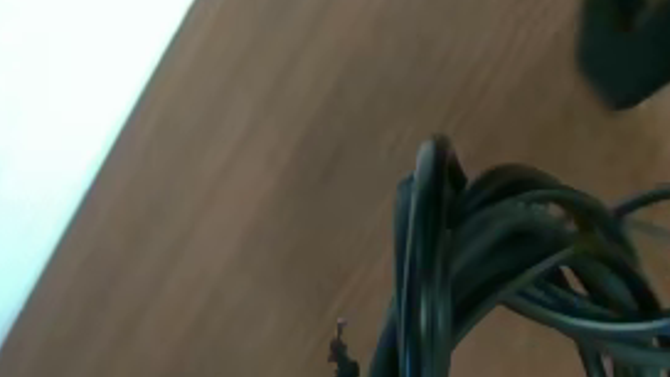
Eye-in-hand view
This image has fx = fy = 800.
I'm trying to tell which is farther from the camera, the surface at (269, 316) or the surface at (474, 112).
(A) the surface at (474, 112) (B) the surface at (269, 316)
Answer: B
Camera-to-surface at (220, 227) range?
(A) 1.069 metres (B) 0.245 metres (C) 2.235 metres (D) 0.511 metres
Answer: D
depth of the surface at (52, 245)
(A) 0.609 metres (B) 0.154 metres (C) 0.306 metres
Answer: A
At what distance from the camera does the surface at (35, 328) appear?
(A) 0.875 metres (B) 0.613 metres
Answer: B
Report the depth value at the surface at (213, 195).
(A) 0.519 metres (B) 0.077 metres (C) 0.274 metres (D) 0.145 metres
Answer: A
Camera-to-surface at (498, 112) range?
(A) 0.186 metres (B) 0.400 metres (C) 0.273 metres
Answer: B
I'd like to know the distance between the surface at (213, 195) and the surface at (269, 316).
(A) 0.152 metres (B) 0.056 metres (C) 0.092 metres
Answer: C
